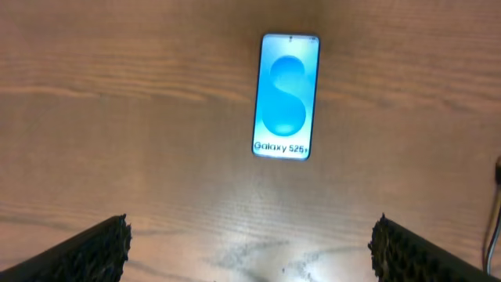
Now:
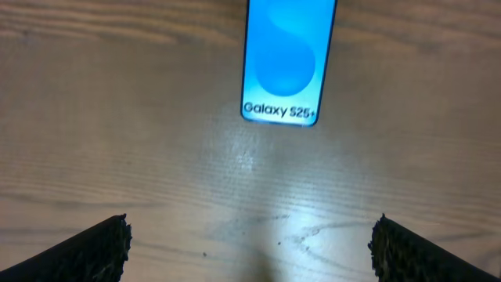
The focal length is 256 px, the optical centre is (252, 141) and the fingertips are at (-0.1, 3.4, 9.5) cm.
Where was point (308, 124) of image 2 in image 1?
[303, 158]
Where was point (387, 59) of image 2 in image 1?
[357, 113]
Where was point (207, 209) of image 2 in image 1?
[219, 236]
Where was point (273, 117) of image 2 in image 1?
[277, 153]
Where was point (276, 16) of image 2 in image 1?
[278, 82]
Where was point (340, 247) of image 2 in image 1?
[338, 273]
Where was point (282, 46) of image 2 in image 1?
[282, 101]
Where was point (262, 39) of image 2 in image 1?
[268, 97]
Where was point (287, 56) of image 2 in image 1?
[286, 107]
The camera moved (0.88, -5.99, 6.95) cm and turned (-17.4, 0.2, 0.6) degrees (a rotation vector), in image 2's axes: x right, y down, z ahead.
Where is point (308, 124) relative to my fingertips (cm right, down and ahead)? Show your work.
In image 1: (303, 158)
Lens distortion: small
With the camera's turn undone = (303, 158) rotated by (17.4, -0.2, -0.6) degrees = (303, 79)
Parallax in y = 79 - 124 = -45 px
Pixels from centre = 79 - 141 = -62 px
Depth = (focal length * move down - pixels from centre * move ahead) / parallax = (256 * (-5.99) - (-62) * 6.95) / (-45) = (-1533.44 - (-430.9)) / (-45) = -1102.54 / (-45) = 24.5 cm
Right of the camera = (x - centre x) * depth / focal length = (308 - 252) * 24.5 / 256 = 5.4 cm
Down from the camera = (y - centre y) * depth / focal length = (124 - 141) * 24.5 / 256 = -1.6 cm
From the fingertips = (right, down, depth) - fingertips = (5.4, -1.6, 24.5) - (-0.1, 3.4, 9.5) = (5.5, -5.0, 15.0) cm
Would the fingertips close on that exact spot? no
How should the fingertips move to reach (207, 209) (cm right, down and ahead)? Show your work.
In image 1: (219, 236)
Lens distortion: small
With the camera's turn undone = (219, 236) rotated by (17.4, -0.2, -0.6) degrees = (221, 155)
Parallax in y = 155 - 209 = -54 px
Pixels from centre = 155 - 141 = 14 px
Depth = (focal length * move down - pixels from centre * move ahead) / parallax = (256 * (-5.99) - 14 * 6.95) / (-54) = (-1533.44 - 97.3) / (-54) = -1630.74 / (-54) = 30.2 cm
Right of the camera = (x - centre x) * depth / focal length = (207 - 252) * 30.2 / 256 = -5.3 cm
Down from the camera = (y - centre y) * depth / focal length = (209 - 141) * 30.2 / 256 = 8.0 cm
From the fingertips = (right, down, depth) - fingertips = (-5.3, 8.0, 30.2) - (-0.1, 3.4, 9.5) = (-5.2, 4.6, 20.7) cm
Would the fingertips close on that exact spot? no
